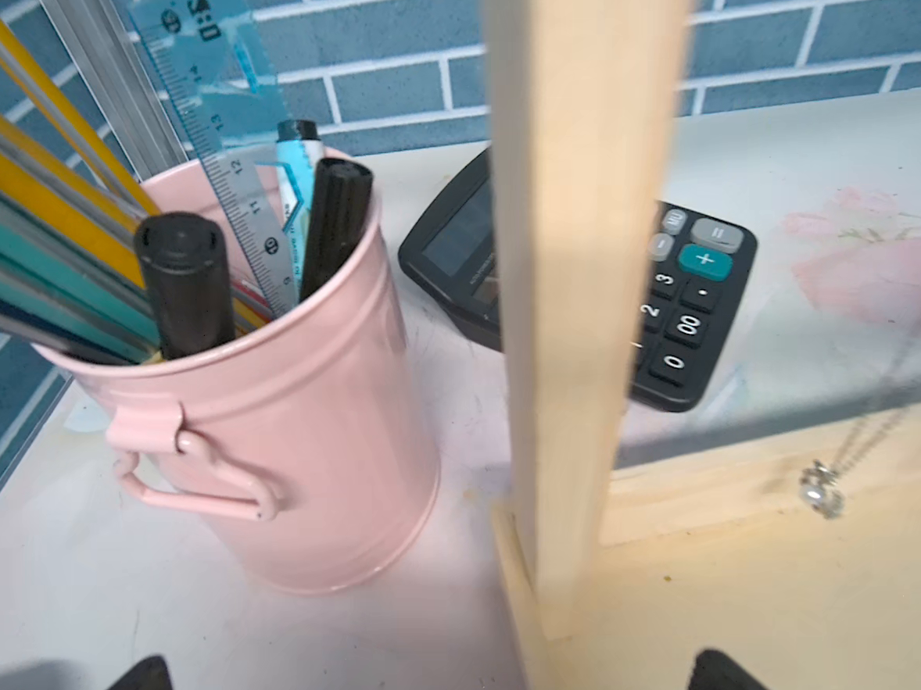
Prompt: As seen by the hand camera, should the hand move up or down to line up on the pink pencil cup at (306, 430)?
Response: I'd say up.

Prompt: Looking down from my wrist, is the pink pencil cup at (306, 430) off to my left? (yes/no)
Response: yes

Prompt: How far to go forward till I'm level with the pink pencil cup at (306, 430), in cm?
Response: Still 5.1 centimetres.

